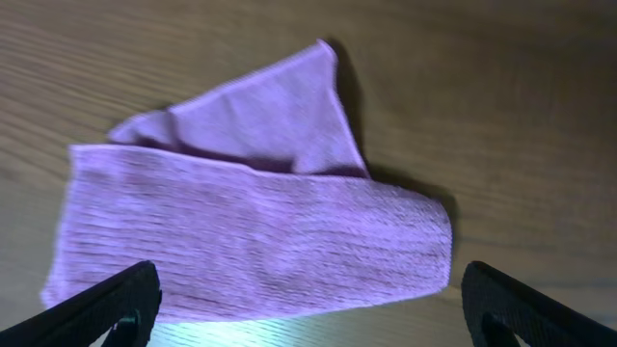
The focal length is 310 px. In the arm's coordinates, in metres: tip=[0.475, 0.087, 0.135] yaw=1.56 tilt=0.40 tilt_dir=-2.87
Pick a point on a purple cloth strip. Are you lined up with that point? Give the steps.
Purple cloth strip: pixel (228, 192)
Spot straight below the gripper: (327, 213)
Gap right in the picture ≈ -0.075 m
Gap up in the picture ≈ 0.014 m
Picture right, in the arm's axes = (cos(yaw), sin(yaw)) = (cos(1.56), sin(1.56)) = (0.011, 1.000)
Picture up, in the arm's axes = (-sin(yaw), cos(yaw)) = (-1.000, 0.011)
Move = gap right · picture right + gap up · picture up = -0.075 · (0.011, 1.000) + 0.014 · (-1.000, 0.011) = (-0.015, -0.075) m
Goal = tip + move = (0.475, 0.087) + (-0.015, -0.075) = (0.460, 0.012) m
Distance to move = √((-0.015)² + (-0.075)²) = 0.076 m
Lined up (within 0.02 m)? 0.076 ≥ 0.02, so no
